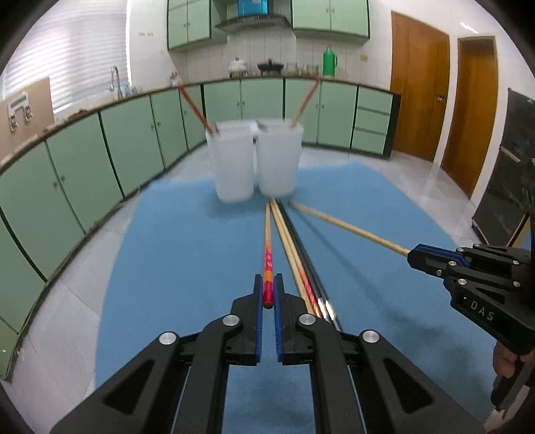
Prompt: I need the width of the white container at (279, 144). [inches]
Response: 2.7

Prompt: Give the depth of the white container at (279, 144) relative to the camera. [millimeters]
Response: 289

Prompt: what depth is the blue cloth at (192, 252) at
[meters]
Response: 0.262

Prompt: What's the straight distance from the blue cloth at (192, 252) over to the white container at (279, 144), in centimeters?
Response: 20.0

